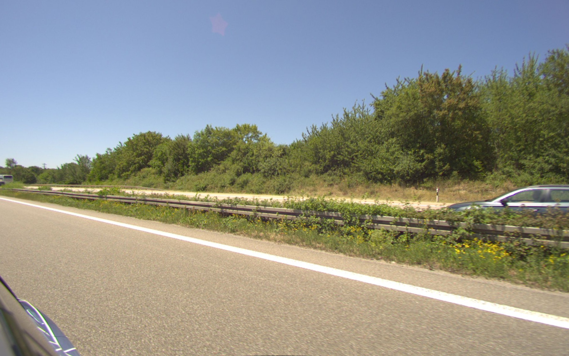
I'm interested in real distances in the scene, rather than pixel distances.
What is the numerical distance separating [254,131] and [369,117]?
2688cm

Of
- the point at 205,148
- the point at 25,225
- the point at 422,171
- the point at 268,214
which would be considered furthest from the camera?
the point at 205,148

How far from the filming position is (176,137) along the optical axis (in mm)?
56253

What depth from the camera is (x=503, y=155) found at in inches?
962

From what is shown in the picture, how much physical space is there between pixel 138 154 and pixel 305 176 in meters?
48.4

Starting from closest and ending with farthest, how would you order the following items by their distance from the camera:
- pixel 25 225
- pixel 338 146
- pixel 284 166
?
pixel 25 225, pixel 338 146, pixel 284 166

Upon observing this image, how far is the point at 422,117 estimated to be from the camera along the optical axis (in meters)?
28.1

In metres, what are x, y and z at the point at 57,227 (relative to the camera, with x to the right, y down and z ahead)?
(-7.19, 1.59, 9.53)

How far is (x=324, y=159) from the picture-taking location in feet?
116

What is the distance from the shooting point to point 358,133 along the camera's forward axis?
33212mm

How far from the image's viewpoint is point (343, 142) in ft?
112

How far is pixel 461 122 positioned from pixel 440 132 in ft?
8.61

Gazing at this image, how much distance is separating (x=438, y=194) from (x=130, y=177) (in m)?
63.7

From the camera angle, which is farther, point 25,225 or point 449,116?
point 449,116

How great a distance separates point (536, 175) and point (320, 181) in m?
19.3

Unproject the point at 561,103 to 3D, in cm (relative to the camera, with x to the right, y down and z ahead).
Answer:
(1987, -502, 2087)

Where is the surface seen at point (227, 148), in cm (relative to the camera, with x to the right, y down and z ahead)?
(-952, -507, 5341)

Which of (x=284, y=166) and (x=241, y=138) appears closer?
(x=284, y=166)

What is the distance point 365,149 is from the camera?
31978 millimetres

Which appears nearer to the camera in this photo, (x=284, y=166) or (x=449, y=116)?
(x=449, y=116)

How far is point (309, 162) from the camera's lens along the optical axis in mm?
40903

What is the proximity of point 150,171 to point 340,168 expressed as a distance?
45552 mm

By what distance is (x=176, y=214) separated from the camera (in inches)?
465
